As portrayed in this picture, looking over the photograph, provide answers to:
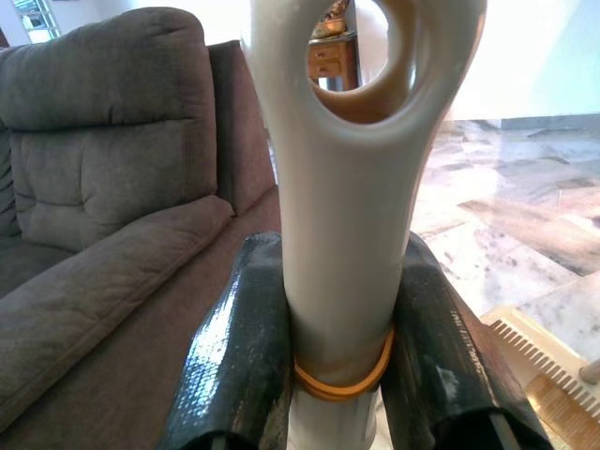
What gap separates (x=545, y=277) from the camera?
1.259 m

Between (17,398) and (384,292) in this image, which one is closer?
(384,292)

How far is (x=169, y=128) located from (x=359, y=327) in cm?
85.5

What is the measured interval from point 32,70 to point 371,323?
44.68 inches

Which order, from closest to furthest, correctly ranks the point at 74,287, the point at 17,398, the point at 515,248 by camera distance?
the point at 17,398
the point at 74,287
the point at 515,248

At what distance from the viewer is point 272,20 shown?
0.065 meters

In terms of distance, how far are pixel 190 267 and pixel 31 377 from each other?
1.092ft

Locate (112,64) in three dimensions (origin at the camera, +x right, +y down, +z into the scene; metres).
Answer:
(-0.405, -0.338, 0.803)

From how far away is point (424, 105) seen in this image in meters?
0.079

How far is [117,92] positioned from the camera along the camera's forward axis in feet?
2.696

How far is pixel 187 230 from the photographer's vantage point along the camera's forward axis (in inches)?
31.78

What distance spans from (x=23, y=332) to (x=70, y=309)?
65 mm

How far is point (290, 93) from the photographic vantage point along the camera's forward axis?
72mm

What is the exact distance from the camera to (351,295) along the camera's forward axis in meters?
0.060

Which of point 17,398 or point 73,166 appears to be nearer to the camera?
point 17,398

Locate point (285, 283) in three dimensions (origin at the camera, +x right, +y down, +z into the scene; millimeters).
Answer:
(-3, 10, 65)

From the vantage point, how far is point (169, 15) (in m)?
0.792

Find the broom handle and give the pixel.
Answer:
[341, 187]
